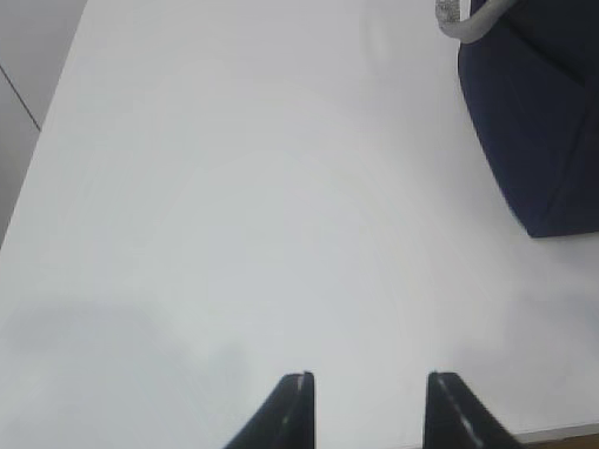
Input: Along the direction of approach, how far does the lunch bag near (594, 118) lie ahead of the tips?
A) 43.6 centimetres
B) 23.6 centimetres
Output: B
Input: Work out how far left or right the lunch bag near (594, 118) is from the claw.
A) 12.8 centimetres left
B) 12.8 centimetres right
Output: B
